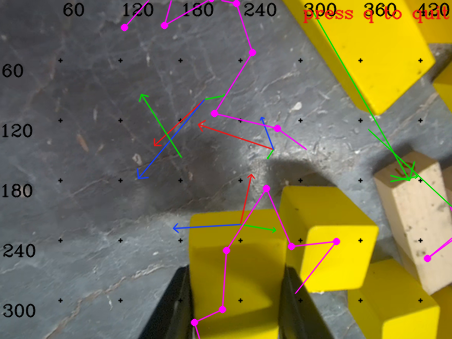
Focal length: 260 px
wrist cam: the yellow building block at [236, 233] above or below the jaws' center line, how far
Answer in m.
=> It's 0.026m up.
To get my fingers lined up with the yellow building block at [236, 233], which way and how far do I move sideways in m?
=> Best guess: 0.001m to the right.
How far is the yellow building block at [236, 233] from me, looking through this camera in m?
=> It's 0.082m away.
